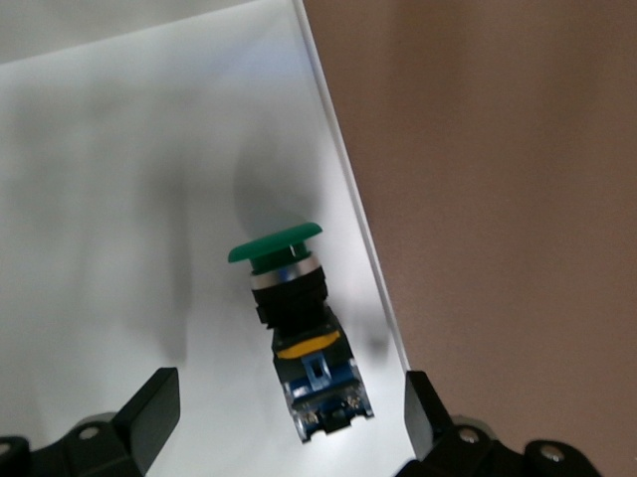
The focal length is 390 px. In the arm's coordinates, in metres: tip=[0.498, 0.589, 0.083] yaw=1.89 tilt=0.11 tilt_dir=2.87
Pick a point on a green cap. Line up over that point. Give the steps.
Green cap: pixel (282, 248)
Spot straight below the gripper: (295, 380)
Gap right in the image ≈ -0.005 m
Gap up in the image ≈ 0.056 m
Image right, in the arm's axes = (cos(yaw), sin(yaw)) = (cos(1.89), sin(1.89)) = (-0.314, 0.949)
Image up, in the arm's axes = (-sin(yaw), cos(yaw)) = (-0.949, -0.314)
Move = gap right × image right + gap up × image up = -0.005 × (-0.314, 0.949) + 0.056 × (-0.949, -0.314) = (-0.052, -0.022) m
New position = tip + move = (0.498, 0.589) + (-0.052, -0.022) = (0.446, 0.567) m
Distance to move = √((-0.052)² + (-0.022)²) = 0.056 m
Lined up before moving (within 0.02 m)? 0.056 ≥ 0.02, so no
